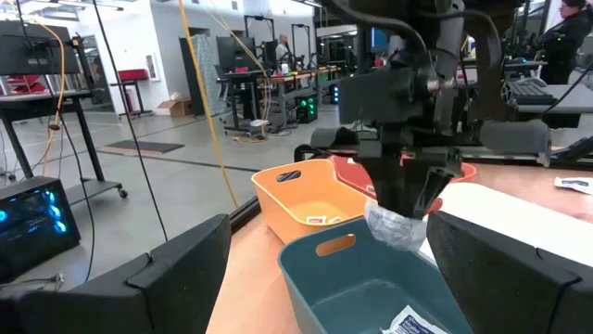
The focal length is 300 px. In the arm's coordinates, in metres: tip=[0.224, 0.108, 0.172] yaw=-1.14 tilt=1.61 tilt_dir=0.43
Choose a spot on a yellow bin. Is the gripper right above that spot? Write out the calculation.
Yellow bin: at (310, 200)
Where the gripper would land: below the image
Gap right in the image ≈ -0.005 m
Gap up in the image ≈ 0.402 m
Image right, in the arm's axes = (cos(yaw), sin(yaw)) = (cos(-1.14), sin(-1.14)) = (0.418, -0.909)
Image up, in the arm's axes = (-sin(yaw), cos(yaw)) = (0.909, 0.418)
Move = gap right * image right + gap up * image up = -0.005 * (0.418, -0.909) + 0.402 * (0.909, 0.418) = (0.363, 0.173) m
Goal = tip + move = (0.224, 0.108) + (0.363, 0.173) = (0.587, 0.281) m
Distance to move = sqrt(0.363^2 + 0.173^2) = 0.402 m
Lined up (within 0.02 m)? 0.402 >= 0.02, so no
